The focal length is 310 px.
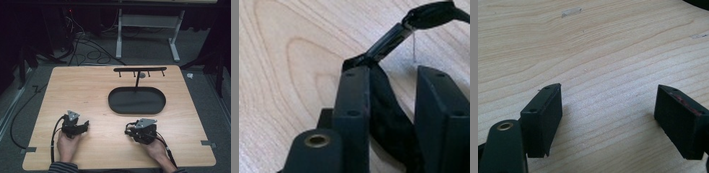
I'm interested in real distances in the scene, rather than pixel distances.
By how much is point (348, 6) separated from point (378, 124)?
2.58 inches

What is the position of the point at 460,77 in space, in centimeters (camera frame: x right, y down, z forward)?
(4.1, -0.4, 11.7)

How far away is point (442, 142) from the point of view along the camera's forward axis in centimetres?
7.2

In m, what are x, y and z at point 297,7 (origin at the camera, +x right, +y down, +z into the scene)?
(-0.025, -0.035, 0.139)

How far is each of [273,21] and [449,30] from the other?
0.248 ft

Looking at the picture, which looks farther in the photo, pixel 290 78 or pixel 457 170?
pixel 290 78

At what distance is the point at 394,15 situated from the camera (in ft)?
0.438

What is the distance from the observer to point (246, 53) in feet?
0.424

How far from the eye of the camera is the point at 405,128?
0.092m

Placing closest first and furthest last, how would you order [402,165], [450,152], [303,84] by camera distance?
1. [450,152]
2. [402,165]
3. [303,84]

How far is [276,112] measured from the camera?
4.55 inches

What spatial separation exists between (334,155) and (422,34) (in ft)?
0.261

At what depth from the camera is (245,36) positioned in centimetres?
13.3

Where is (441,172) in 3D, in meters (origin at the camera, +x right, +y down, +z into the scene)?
(0.021, 0.021, 0.074)

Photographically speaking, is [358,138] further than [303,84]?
No

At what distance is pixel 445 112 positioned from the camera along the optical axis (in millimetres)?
71

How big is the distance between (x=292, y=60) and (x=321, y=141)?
0.064 metres

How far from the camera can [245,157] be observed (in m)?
0.109

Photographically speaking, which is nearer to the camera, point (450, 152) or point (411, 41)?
point (450, 152)

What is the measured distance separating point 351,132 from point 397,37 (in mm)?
39

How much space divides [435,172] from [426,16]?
4.7 centimetres

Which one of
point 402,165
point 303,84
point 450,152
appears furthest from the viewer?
point 303,84

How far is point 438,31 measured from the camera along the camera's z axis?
128 mm
